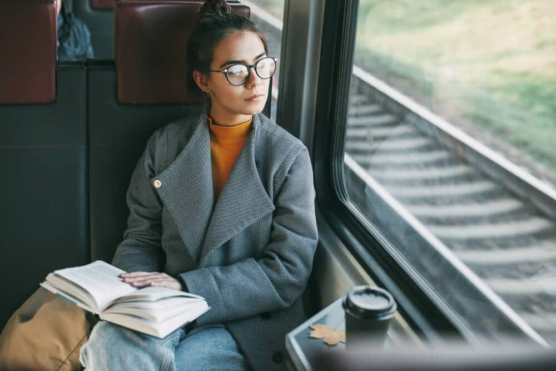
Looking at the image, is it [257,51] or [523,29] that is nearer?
[523,29]

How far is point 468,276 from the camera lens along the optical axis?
160cm

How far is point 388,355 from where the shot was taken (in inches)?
24.1

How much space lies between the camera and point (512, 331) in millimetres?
1403

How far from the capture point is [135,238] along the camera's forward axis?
1991 mm

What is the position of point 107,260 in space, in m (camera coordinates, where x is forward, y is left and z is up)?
(2.16, 0.61, -0.27)

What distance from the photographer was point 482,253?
165 cm

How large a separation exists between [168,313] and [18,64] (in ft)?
3.36

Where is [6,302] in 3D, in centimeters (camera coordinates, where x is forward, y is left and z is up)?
(216, 97, -42)

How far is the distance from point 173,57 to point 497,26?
1.06 metres

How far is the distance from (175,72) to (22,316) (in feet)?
3.05

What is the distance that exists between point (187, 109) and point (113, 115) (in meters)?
0.25

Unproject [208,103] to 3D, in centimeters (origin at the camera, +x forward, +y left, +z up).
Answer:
(208, 24, 28)

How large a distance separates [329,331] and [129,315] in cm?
51

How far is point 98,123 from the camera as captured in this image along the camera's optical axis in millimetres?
2070

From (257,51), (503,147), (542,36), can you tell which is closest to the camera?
(542,36)

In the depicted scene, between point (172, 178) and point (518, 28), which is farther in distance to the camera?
point (172, 178)

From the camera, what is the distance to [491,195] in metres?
1.71

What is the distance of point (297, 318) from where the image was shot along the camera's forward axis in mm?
1896

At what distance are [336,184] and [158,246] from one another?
702 millimetres

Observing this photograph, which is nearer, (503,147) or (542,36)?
(542,36)

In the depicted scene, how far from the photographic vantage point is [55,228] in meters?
2.13

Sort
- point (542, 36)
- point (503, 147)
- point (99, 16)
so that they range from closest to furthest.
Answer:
point (542, 36)
point (503, 147)
point (99, 16)
